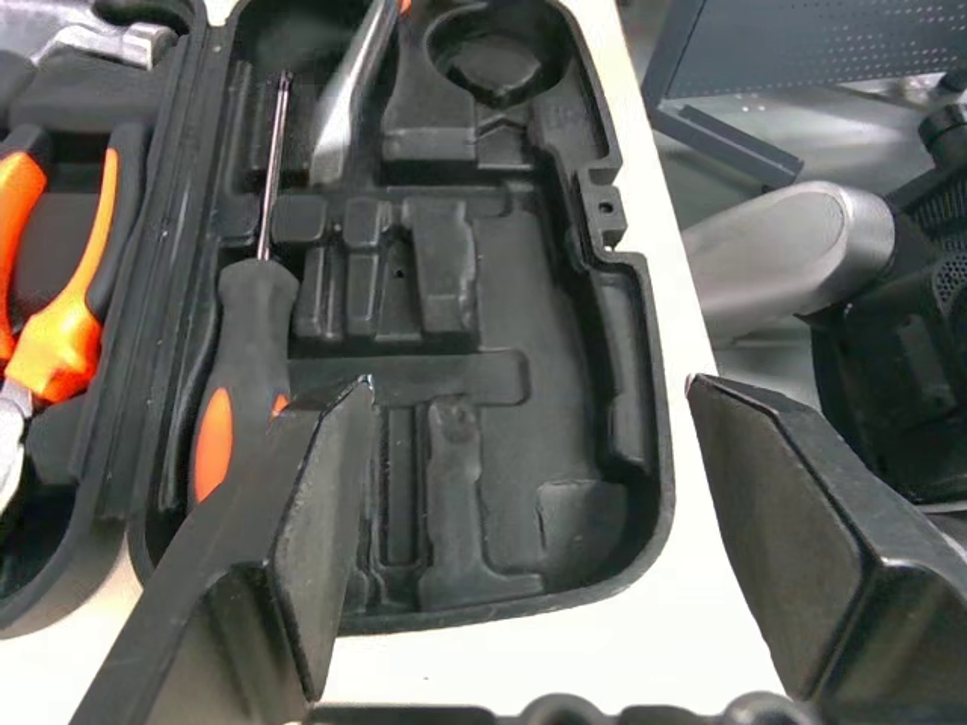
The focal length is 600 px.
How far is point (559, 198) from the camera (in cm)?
21.2
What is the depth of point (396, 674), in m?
0.156
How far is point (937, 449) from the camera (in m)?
0.319
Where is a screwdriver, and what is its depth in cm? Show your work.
Location: (247, 391)
Endpoints: (220, 285), (294, 297)
Apparent size = √((294 - 220)² + (297 - 285)²) = 75 px
True size ≈ 2.2 cm
Distance from the camera = focal length × true size / apparent size = 600 × 2.2 / 75 = 17.6 cm
